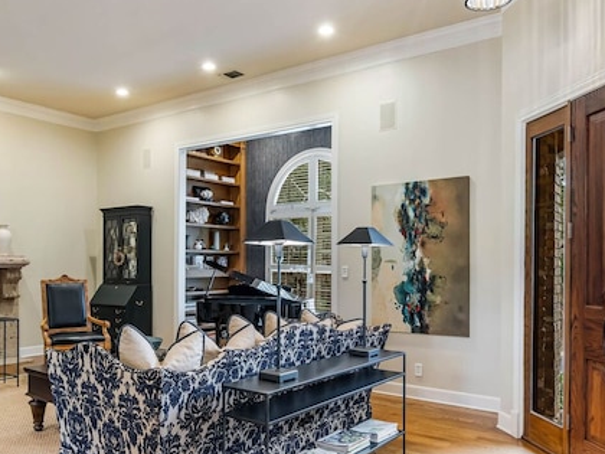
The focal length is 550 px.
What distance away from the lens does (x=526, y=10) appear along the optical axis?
4.26m

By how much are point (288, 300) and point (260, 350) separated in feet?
10.9

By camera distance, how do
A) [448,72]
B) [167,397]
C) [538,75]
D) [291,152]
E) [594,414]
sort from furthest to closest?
[291,152], [448,72], [538,75], [594,414], [167,397]

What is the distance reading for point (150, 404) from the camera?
7.88 feet

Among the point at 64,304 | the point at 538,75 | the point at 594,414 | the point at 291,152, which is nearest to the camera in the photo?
the point at 594,414

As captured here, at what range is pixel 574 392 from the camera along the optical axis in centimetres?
347

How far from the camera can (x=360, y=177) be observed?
18.6ft

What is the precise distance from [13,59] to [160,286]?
321 cm

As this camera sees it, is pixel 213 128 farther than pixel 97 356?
Yes

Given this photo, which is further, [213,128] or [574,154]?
[213,128]

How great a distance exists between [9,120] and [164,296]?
3.14 metres

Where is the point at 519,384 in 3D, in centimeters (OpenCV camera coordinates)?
(164, 120, 412)

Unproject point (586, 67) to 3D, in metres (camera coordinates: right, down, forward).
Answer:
(1.75, -0.98, 3.52)

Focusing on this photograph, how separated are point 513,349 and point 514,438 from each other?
26.1 inches

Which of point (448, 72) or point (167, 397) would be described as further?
point (448, 72)

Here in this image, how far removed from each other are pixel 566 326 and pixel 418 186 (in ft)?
6.82

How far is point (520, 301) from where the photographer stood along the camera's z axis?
4.16m

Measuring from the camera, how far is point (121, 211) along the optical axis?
766 centimetres

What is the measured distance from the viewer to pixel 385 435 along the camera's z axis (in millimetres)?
3444

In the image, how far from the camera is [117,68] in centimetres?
614

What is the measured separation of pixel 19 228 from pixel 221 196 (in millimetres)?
3103

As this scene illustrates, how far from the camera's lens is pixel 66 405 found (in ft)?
9.66

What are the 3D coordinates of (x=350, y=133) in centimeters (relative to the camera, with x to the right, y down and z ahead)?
(50, -96, 579)
